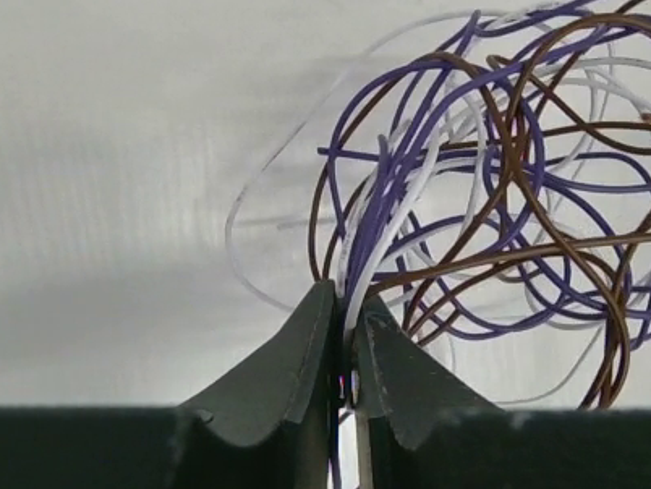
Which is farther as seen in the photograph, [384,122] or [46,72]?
[384,122]

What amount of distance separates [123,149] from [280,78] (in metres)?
0.062

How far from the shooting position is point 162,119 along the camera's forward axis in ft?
0.721

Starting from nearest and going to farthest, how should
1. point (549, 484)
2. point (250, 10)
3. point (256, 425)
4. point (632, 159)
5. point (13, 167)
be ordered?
point (549, 484), point (256, 425), point (13, 167), point (250, 10), point (632, 159)

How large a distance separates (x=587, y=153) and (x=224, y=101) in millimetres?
159

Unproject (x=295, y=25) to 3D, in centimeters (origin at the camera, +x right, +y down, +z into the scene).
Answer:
(-1.3, -8.2, 23.4)

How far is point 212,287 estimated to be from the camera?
0.744 feet

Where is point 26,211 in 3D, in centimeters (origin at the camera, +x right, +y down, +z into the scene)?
(-9.9, -1.1, 20.8)

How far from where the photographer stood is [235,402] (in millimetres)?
79

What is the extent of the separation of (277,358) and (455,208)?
0.568 feet

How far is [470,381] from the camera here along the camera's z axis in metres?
0.261

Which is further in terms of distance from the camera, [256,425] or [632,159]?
[632,159]

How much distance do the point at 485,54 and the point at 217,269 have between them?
141mm

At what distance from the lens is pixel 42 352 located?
8.28 inches

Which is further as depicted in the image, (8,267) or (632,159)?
(632,159)

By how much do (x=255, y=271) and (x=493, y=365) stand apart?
109 mm

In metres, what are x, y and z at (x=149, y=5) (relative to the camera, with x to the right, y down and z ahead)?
(-0.063, -0.083, 0.218)

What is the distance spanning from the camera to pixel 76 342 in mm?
213

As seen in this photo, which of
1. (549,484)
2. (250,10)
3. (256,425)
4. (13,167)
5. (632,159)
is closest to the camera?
(549,484)

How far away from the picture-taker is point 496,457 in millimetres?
34

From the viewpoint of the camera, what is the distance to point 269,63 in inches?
9.09

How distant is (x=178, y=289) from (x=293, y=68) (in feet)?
0.298

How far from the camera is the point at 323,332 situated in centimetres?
10.8
